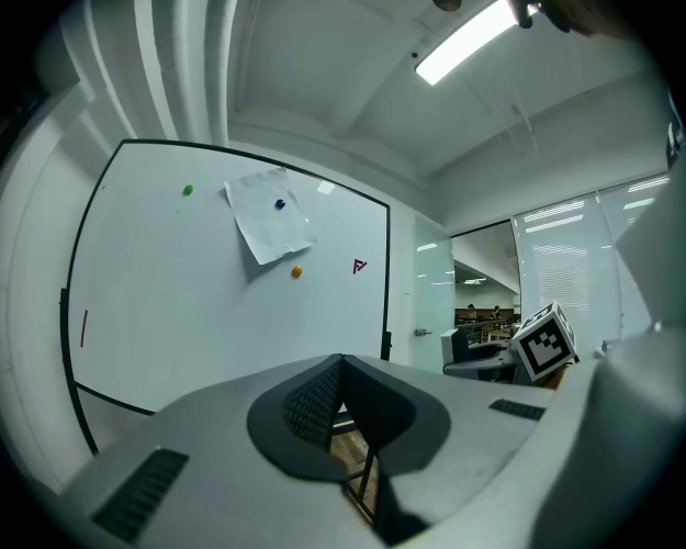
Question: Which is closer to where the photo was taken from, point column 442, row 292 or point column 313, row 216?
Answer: Point column 313, row 216.

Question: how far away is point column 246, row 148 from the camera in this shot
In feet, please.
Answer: 4.2 ft.

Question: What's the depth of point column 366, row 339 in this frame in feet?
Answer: 2.0 ft.

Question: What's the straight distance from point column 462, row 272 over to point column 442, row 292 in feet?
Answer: 6.1 ft.

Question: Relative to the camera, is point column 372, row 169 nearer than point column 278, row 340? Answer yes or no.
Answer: No.

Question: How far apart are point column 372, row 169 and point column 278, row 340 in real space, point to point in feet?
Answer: 7.6 ft.

